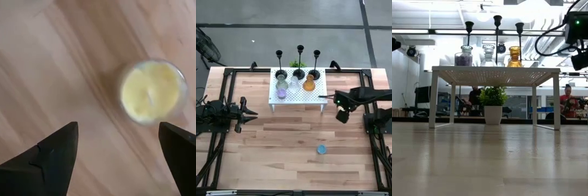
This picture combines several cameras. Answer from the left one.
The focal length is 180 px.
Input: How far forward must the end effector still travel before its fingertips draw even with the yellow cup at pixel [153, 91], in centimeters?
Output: Looks like 3.8 cm.
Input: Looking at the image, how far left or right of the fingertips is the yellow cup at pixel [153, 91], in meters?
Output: 0.027 m right or so.
